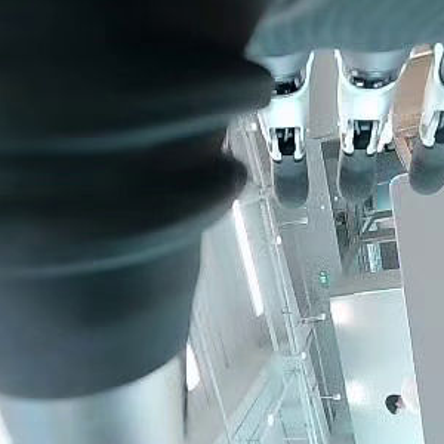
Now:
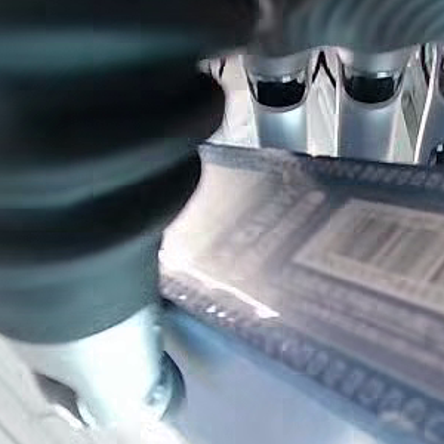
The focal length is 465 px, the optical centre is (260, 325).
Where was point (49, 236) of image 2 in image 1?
on the gripper
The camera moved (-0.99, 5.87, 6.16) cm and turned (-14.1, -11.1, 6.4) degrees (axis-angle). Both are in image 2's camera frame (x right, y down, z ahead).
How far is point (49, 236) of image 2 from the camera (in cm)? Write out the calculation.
In image 1: it moves with the camera, so can't triangulate
Depth by eye ≈ 5.3 cm
